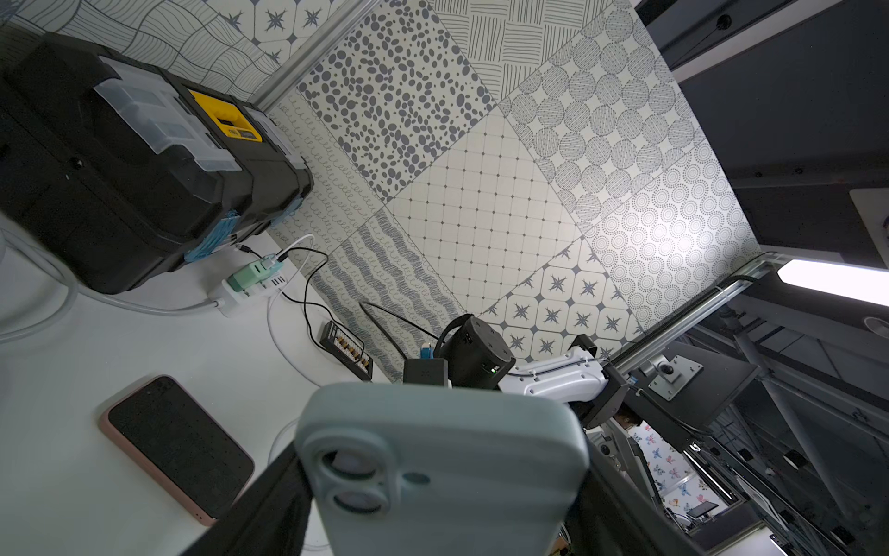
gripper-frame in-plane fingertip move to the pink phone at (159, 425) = left: 26.7 centimeters / down: 17.0 centimeters
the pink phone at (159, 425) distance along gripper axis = 14.1 centimeters
